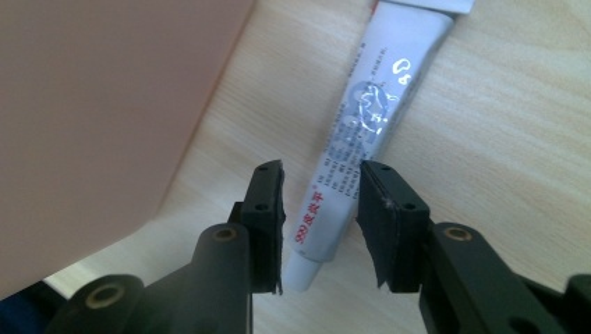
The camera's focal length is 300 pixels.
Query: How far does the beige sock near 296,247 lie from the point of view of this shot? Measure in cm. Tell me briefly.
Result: I can't find the beige sock in this picture.
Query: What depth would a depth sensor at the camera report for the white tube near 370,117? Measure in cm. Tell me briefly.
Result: The white tube near 370,117 sits about 11.2 cm away.
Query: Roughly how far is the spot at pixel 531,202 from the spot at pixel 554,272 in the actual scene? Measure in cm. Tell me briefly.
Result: It's about 2.9 cm.
